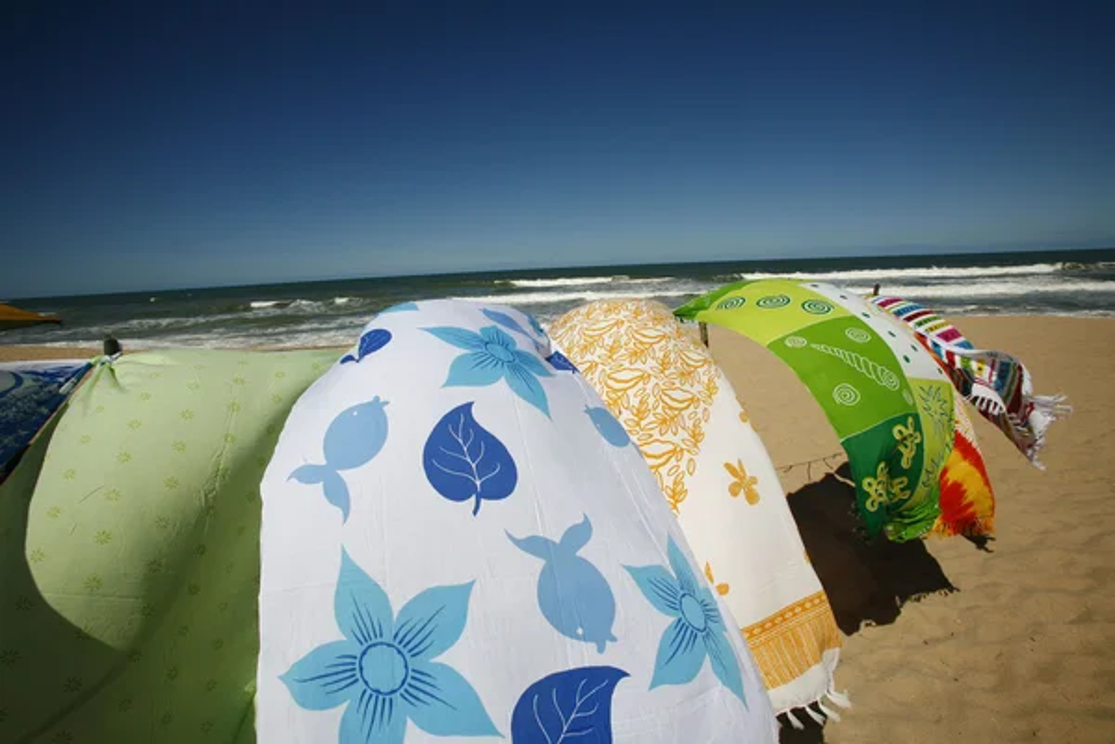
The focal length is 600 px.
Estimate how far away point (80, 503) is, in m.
1.29
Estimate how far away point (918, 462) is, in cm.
211.1
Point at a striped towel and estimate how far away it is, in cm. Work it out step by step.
Position in the image: (985, 378)
Endpoints: (872, 298), (1045, 432)
Size in pixels = sqrt((1045 - 872)^2 + (432 - 298)^2) = 219 px
Physical size ≈ 95.0 cm
Depth = focal length * physical size / size in pixels = 600 * 95.0 / 219 = 260.3 cm
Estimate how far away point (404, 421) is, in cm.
132.7
